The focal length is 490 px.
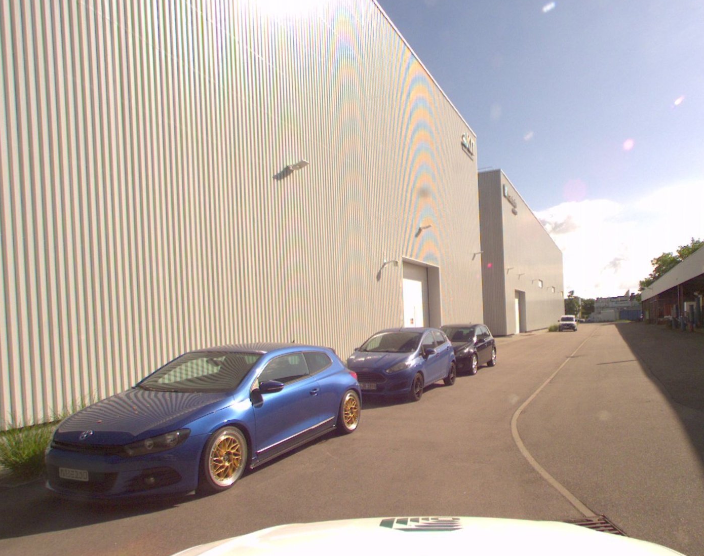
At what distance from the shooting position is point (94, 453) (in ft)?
14.6

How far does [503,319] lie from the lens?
41410mm

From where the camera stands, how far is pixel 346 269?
56.4 feet

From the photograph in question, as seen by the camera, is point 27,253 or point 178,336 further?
point 178,336

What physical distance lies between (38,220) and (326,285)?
28.0 feet

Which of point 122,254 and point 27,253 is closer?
point 27,253

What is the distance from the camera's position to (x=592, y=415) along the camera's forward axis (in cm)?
702

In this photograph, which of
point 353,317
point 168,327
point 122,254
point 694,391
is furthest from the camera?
point 353,317

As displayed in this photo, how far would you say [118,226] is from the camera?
9.90 m

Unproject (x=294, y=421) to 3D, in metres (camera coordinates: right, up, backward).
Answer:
(-0.67, -1.71, -5.89)

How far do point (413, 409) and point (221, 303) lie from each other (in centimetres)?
550

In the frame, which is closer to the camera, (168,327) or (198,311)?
(168,327)

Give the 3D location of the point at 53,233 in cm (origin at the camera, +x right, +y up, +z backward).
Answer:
(-479, 66, -883)

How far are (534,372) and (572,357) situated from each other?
633 cm

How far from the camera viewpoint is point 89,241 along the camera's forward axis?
936cm

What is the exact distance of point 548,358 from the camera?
18.6m

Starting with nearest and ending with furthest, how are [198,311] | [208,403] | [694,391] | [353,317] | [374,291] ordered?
[208,403] < [694,391] < [198,311] < [353,317] < [374,291]

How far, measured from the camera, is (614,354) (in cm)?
1778

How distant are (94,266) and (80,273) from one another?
1.01ft

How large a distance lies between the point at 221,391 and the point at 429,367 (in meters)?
6.08

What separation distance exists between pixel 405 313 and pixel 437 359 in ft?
40.2

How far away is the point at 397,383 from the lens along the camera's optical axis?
30.8ft

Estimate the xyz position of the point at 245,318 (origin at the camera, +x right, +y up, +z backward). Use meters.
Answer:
(-2.57, -1.02, -12.59)
